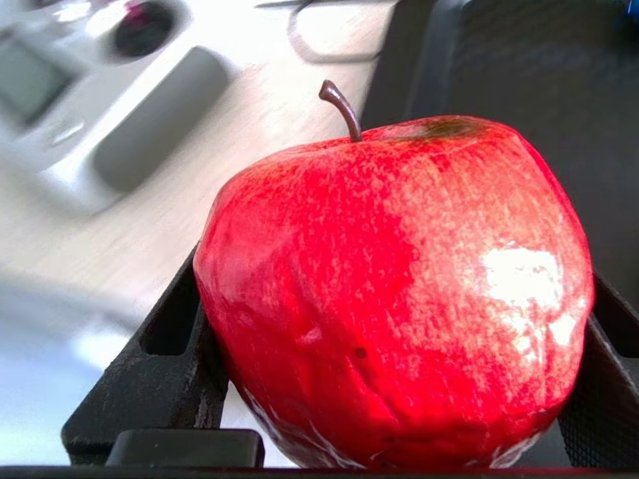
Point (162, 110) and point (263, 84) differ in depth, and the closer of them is point (162, 110).
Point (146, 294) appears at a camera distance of 0.258 m.
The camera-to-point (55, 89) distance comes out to 0.271 m.
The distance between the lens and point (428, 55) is 0.253 m.
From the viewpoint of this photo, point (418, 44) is 0.253 m away.
